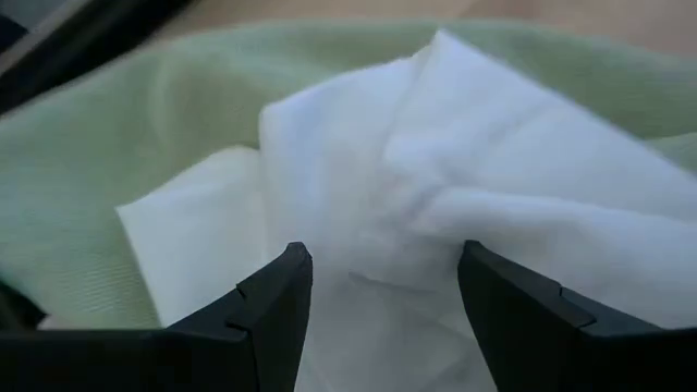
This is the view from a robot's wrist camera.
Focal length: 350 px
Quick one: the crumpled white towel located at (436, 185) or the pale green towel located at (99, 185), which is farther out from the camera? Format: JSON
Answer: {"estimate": "pale green towel"}
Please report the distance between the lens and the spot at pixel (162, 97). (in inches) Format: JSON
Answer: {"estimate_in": 6.4}
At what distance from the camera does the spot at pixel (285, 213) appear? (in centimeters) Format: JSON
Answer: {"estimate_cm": 12.9}
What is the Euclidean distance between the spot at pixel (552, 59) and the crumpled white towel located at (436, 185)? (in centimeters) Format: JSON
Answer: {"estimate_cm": 8.2}
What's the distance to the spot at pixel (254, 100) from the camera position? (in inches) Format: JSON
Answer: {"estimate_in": 6.1}
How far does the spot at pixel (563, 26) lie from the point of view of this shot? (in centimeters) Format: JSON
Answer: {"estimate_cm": 16.2}
